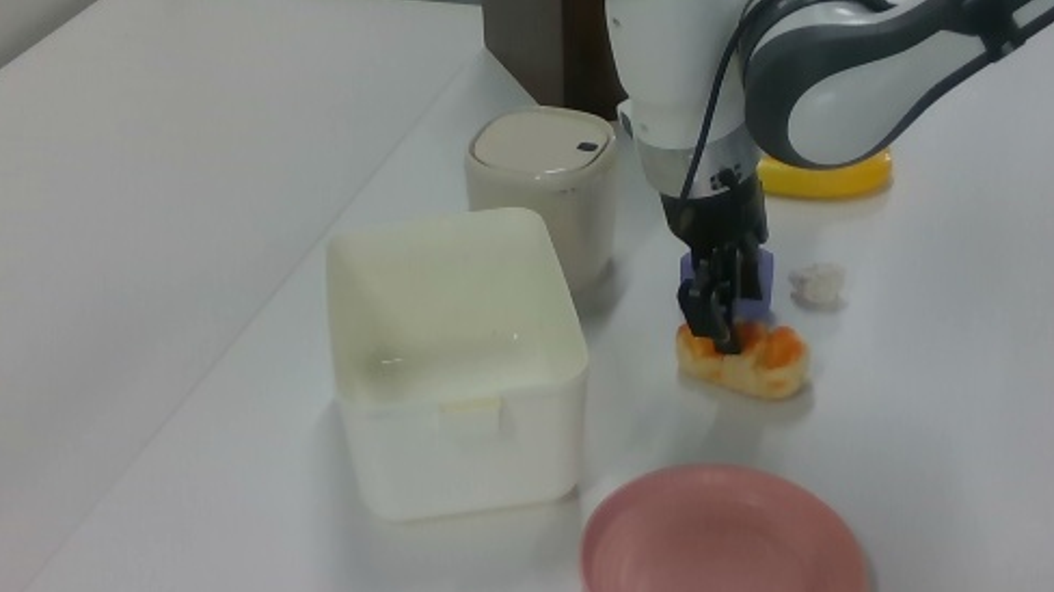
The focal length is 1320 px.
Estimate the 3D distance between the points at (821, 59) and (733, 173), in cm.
15.8
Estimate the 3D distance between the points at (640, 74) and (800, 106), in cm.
13.0
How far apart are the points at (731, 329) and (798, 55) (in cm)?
31.3
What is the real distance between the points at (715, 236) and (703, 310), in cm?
5.9
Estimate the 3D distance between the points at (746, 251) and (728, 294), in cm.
5.2
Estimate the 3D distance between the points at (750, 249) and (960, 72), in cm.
28.7
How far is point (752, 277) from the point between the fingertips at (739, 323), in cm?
3.9
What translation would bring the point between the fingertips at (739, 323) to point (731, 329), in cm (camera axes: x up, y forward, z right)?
-0.5, -4.3, -1.6
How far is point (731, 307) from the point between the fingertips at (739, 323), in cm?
6.5
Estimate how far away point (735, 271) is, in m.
1.025
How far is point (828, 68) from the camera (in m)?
0.790
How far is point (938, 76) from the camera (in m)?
0.798
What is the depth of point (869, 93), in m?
0.793
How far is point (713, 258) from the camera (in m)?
1.003
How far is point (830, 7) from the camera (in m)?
0.819
